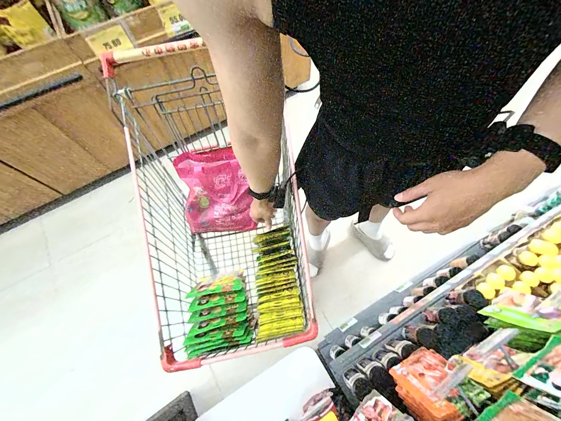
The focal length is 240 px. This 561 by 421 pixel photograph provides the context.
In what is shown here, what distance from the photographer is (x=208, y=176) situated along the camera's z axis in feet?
2.412

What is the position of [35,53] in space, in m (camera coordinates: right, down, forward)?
(-0.903, -0.579, 0.883)

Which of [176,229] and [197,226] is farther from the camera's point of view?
[197,226]

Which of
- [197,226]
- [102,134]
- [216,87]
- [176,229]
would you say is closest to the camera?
[216,87]

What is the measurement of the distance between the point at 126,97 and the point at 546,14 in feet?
2.654

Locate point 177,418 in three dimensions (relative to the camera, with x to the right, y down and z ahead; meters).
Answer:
(-0.386, 0.777, 0.899)

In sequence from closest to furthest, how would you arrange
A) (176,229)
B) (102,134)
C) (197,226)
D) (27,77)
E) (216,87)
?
(216,87), (176,229), (197,226), (27,77), (102,134)

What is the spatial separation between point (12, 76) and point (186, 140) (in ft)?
2.680

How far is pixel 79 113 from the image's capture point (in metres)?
1.041

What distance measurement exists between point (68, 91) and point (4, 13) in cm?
25.5

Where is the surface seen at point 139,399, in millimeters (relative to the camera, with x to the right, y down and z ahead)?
(-531, 712, 903)

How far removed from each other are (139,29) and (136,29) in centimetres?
1.5

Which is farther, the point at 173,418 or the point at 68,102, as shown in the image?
the point at 68,102

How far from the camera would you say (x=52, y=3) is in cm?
85.0

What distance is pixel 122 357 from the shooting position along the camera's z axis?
0.848m

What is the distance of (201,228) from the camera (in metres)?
0.879

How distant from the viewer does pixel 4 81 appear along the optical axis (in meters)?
0.929

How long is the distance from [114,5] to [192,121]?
586mm

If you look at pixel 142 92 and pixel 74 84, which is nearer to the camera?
pixel 142 92

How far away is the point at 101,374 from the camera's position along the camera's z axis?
0.773 meters

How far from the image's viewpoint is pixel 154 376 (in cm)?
95.5

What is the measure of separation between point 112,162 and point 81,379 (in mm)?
1089

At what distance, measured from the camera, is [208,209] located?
2.788 feet
